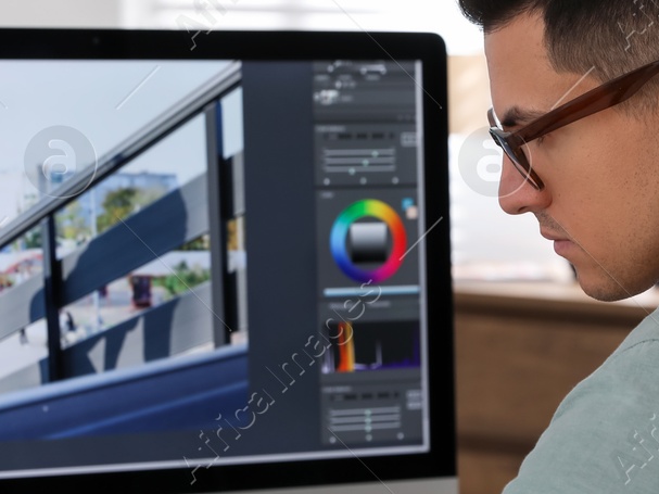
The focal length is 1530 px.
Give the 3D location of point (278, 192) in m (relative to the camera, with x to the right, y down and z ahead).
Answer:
(-0.05, -0.05, 1.53)

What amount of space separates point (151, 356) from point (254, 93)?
0.91 feet

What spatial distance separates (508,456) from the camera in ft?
8.74

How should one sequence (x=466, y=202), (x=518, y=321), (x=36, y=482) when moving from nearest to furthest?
(x=36, y=482) < (x=518, y=321) < (x=466, y=202)

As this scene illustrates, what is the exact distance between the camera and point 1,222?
1.42 m

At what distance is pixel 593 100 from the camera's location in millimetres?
994

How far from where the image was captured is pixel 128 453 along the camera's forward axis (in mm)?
1461

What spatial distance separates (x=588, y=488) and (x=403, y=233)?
75 centimetres

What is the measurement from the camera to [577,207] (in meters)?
1.02

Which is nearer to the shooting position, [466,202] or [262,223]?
[262,223]

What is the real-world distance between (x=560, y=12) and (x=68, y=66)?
1.96ft

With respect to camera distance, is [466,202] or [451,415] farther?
[466,202]

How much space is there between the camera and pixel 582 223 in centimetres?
102

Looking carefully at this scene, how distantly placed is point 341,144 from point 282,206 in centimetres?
9

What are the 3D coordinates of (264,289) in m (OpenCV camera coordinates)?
(-0.06, 0.04, 1.52)

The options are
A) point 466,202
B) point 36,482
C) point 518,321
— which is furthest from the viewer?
point 466,202

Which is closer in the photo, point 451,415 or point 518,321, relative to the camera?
point 451,415

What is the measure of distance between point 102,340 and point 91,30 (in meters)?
0.29

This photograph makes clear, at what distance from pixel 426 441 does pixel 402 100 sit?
35 centimetres

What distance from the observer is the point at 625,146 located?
3.27 ft

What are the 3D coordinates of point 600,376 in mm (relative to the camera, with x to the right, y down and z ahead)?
(152, 73, 860)

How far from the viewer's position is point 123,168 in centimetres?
146

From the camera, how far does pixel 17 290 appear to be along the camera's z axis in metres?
1.43
